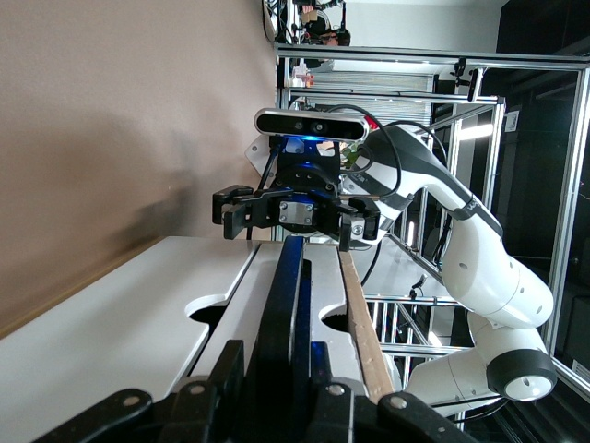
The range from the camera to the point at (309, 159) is 39.2 centimeters.
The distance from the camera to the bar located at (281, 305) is 16.1 centimeters.
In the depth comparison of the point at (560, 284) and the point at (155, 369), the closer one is the point at (155, 369).
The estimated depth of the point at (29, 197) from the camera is 22.7 centimeters.
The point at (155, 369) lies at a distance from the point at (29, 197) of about 14.6 centimeters.
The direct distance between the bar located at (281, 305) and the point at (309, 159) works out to 25.6 centimeters.
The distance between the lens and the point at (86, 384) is 16.1 centimeters.
